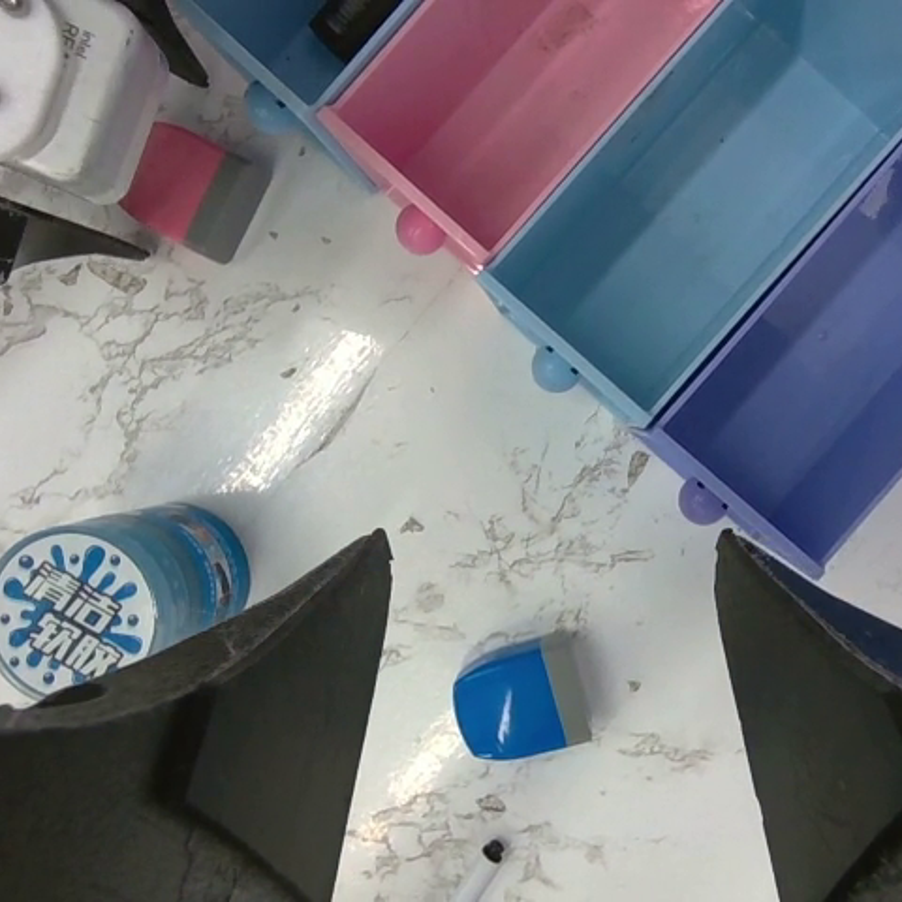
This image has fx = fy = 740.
Check whether the darker blue bin at (854, 361) sits less than 4 inches away from the jaw tips. (Y/N)
N.
Check whether the pink bin at (491, 94) sits less than 18 inches away from the jaw tips. (Y/N)
Y.
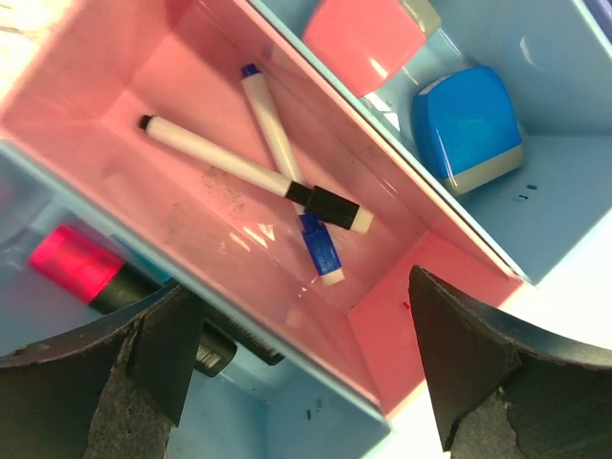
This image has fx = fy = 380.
Check whether the pink bin at (118, 61) sits less than 1.8 inches away from the jaw tips. (Y/N)
N.
Check whether the pink eraser at (364, 38) sits less than 10 inches away from the jaw tips. (Y/N)
Y.
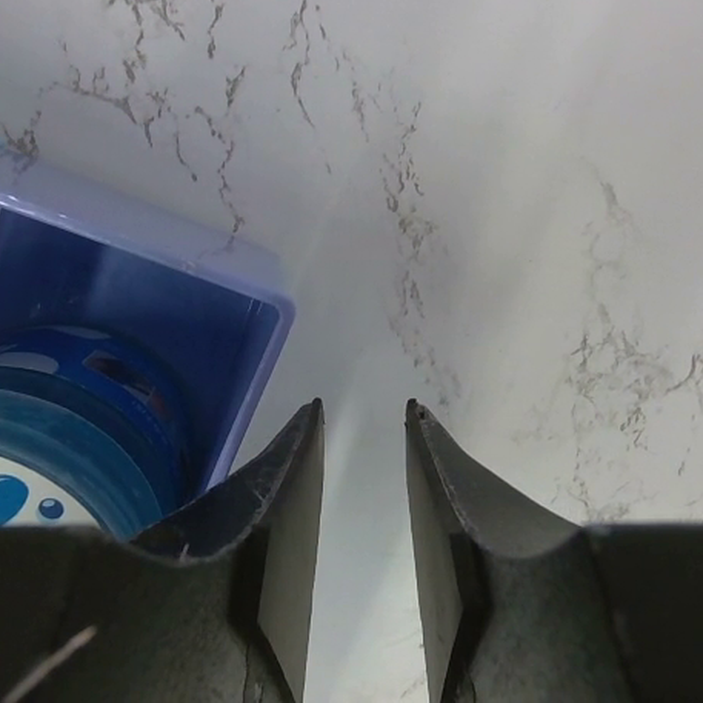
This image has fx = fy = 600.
Check whether the light blue bin at (2, 242) sits less than 7 inches away from the jaw tips. (Y/N)
Y.
